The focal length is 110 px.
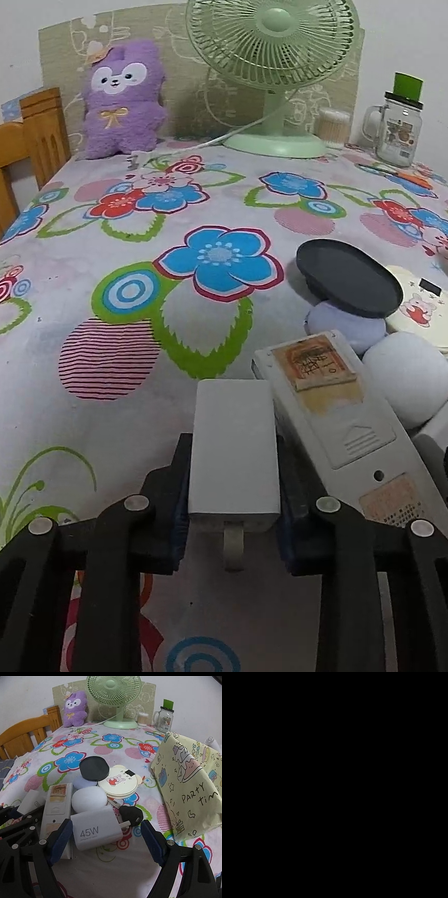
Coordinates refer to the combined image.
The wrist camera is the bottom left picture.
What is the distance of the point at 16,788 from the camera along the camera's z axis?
0.186 meters

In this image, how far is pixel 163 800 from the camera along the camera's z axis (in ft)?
0.567

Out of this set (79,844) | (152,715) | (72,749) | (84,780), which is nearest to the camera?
(79,844)

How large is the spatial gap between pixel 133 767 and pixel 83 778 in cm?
11.1

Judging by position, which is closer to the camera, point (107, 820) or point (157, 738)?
point (107, 820)

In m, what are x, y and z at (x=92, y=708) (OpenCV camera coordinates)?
(-0.100, -0.461, 0.480)

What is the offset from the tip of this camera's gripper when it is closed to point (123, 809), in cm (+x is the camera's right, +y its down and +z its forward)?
(2.3, -1.0, 2.9)

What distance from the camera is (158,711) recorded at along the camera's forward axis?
17.42 inches

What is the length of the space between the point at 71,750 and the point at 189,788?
30.2cm

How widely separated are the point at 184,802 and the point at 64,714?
62.6 centimetres

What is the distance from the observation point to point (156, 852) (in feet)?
0.218

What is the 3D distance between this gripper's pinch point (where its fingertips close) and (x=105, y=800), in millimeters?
37

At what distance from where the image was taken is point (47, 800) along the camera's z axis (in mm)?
144

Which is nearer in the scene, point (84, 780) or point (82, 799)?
point (82, 799)

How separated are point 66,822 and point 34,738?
821 mm

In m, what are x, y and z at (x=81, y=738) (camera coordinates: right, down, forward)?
(-0.107, -0.182, 0.347)

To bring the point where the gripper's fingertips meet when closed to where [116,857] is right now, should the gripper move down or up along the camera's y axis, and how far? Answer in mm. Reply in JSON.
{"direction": "down", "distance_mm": 46}

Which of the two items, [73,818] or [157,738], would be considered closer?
[73,818]

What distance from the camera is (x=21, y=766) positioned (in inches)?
9.62

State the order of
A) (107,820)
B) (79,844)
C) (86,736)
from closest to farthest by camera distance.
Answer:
(79,844) < (107,820) < (86,736)

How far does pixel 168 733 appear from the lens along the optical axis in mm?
140

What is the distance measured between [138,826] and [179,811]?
62 millimetres

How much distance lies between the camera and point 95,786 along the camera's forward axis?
0.184 meters

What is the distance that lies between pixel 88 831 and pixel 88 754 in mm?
207

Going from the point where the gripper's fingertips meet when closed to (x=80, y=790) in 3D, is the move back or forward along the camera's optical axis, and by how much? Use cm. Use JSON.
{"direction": "forward", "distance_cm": 3.5}

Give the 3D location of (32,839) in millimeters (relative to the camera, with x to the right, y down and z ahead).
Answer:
(-82, 54, 76)

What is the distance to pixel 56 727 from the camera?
51.3 cm
